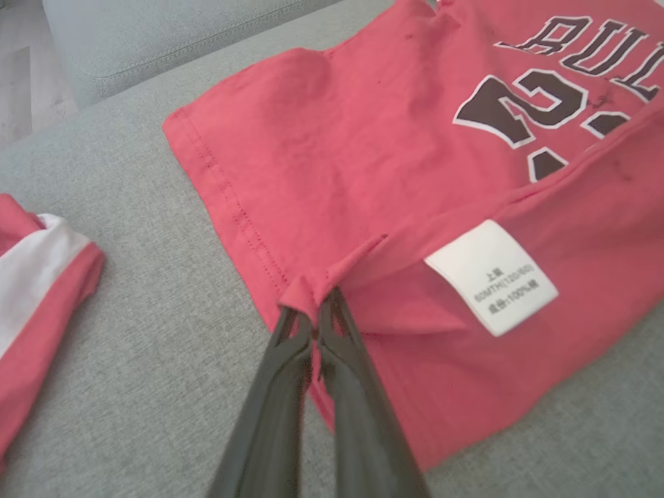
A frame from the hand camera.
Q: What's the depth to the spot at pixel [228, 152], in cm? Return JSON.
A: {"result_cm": 17.8}
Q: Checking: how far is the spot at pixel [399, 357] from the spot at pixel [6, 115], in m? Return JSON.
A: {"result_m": 1.696}
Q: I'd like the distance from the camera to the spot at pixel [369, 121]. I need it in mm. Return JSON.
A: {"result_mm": 194}
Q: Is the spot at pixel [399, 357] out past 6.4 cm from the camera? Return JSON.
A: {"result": true}
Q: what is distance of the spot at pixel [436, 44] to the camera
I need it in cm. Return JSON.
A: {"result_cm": 21.6}
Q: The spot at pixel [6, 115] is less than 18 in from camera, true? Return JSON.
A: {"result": false}
